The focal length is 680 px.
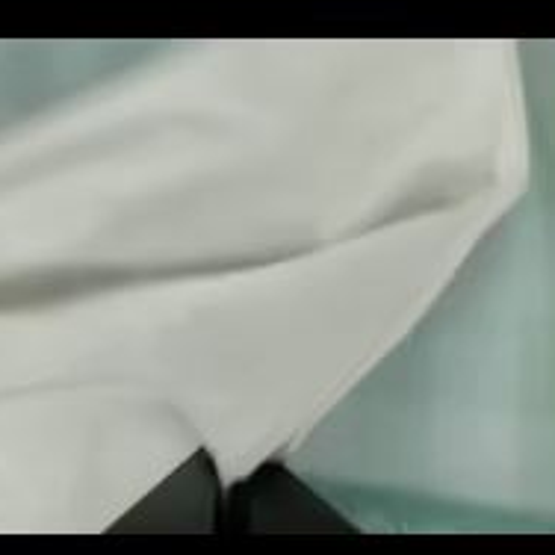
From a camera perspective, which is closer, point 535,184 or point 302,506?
point 302,506

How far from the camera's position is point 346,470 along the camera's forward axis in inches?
12.97

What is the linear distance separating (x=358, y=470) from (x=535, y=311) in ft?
0.362

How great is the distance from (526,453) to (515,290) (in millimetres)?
72

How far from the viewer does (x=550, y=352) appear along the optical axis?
29.5 cm

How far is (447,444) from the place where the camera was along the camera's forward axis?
1.039 ft

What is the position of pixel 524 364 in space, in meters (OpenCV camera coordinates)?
(0.106, 0.038, 0.300)

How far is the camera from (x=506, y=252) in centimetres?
29.6

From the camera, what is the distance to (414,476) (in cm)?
32.3

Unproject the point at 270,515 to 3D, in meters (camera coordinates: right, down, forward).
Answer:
(-0.001, 0.049, 0.138)

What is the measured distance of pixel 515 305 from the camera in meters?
0.298

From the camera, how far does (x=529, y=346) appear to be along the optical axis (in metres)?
0.298

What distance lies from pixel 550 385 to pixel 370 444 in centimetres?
8.4

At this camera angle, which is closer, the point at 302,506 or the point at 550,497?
the point at 302,506

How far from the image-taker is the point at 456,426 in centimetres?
31.5

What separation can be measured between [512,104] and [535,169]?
0.028 meters

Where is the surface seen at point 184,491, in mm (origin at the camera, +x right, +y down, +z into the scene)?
(-21, 48, 147)

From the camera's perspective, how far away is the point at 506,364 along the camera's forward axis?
303mm

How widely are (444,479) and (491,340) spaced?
0.228ft
